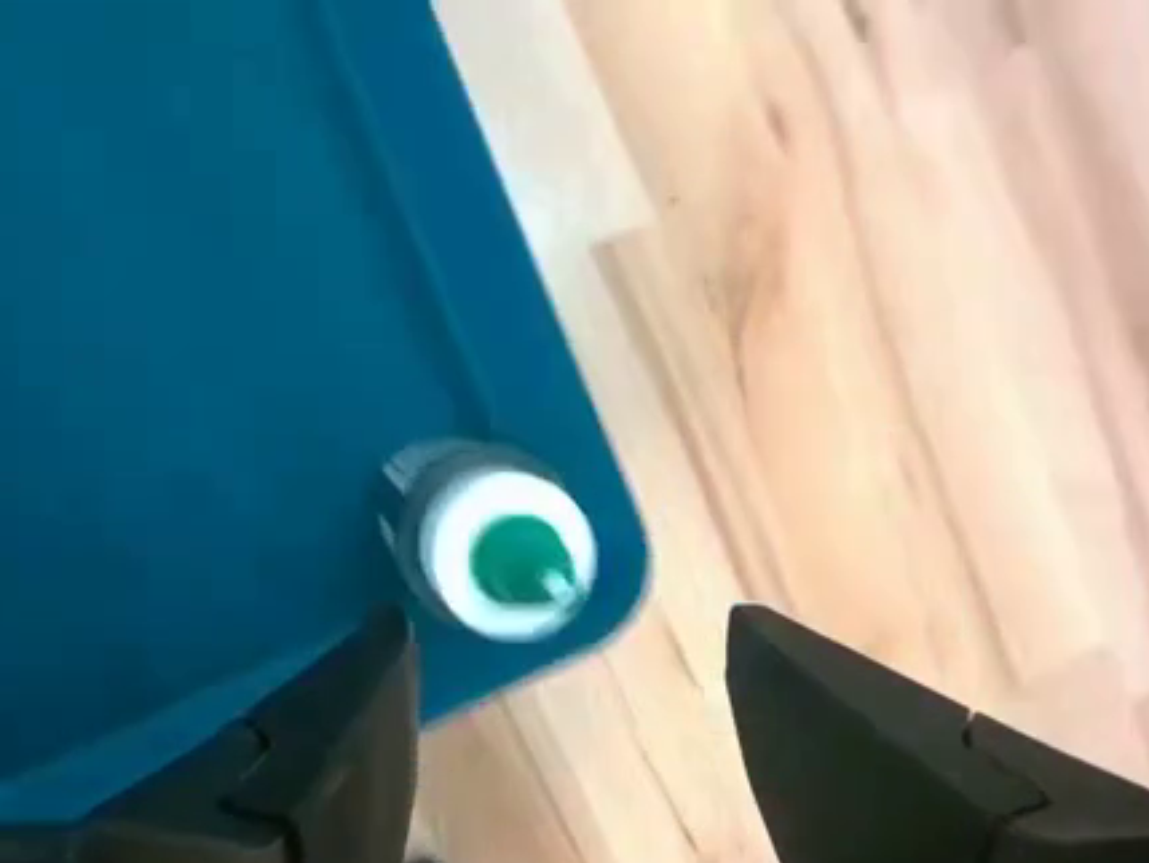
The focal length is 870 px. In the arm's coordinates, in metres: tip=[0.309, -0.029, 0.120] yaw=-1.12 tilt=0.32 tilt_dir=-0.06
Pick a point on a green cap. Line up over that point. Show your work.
Green cap: pixel (523, 561)
Where the gripper would land: (525, 585)
Gap right in the image ≈ 0.000 m
Gap up in the image ≈ 0.004 m
Image right, in the arm's axes = (cos(yaw), sin(yaw)) = (cos(-1.12), sin(-1.12)) = (0.436, -0.900)
Image up, in the arm's axes = (-sin(yaw), cos(yaw)) = (0.900, 0.436)
Move = gap right × image right + gap up × image up = 0.000 × (0.436, -0.900) + 0.004 × (0.900, 0.436) = (0.004, 0.002) m
New position = tip + move = (0.309, -0.029) + (0.004, 0.002) = (0.313, -0.027) m
Distance to move = √(0.004² + 0.002²) = 0.004 m
Lined up before moving (within 0.02 m)? 0.004 < 0.02, so yes
